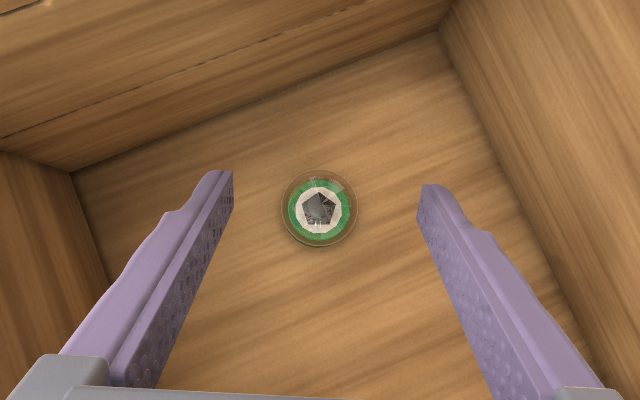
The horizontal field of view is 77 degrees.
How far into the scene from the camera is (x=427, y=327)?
0.30 m

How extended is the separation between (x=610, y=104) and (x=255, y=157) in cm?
22.5

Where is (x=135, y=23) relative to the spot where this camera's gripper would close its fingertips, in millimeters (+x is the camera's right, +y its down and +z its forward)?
(-85, -77, 12)

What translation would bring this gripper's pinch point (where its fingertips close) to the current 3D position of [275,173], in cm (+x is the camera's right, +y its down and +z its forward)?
(-3.7, -1.9, 14.4)

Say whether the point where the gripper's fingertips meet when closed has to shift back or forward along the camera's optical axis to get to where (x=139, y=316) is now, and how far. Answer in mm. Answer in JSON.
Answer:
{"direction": "back", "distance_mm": 81}

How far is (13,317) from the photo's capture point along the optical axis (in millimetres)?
194

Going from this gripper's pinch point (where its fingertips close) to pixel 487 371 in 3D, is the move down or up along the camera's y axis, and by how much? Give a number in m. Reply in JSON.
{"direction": "down", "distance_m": 0.043}

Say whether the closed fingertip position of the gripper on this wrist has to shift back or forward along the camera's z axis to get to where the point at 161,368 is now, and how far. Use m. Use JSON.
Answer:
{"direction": "back", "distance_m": 0.075}

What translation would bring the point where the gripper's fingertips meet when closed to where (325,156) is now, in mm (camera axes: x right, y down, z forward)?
(1, -32, 147)

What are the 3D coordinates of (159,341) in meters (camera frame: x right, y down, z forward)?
(-0.036, 0.032, 0.091)

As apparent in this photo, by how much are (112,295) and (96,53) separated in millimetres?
145

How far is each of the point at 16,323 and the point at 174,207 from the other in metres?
0.13

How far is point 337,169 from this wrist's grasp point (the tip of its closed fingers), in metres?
0.15

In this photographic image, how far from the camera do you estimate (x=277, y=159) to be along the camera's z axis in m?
0.31

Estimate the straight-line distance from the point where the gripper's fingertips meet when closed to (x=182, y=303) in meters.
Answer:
0.08

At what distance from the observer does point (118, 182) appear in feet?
1.00

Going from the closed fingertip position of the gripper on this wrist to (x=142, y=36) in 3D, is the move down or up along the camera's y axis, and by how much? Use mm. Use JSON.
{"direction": "up", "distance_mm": 76}

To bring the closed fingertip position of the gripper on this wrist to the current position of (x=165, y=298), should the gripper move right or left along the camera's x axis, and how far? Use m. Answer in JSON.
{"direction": "left", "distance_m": 0.039}

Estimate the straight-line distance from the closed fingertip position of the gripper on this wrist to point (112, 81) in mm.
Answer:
138

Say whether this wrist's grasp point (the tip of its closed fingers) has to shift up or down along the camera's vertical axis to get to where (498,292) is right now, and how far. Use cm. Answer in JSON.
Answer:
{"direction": "down", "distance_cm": 2.5}
